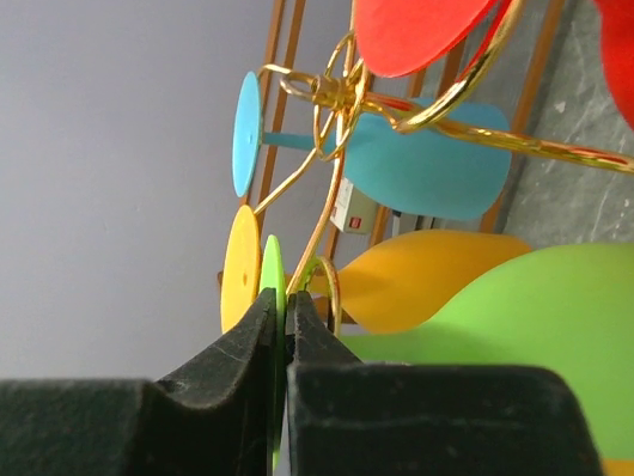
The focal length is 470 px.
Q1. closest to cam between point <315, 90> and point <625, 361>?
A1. point <625, 361>

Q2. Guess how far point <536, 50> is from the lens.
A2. about 51.4 cm

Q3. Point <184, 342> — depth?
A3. about 71.8 cm

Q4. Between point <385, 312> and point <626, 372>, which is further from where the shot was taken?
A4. point <385, 312>

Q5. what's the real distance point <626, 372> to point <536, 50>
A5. about 46.8 cm

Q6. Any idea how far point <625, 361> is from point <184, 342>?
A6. about 66.0 cm

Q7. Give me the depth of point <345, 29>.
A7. about 80.5 cm

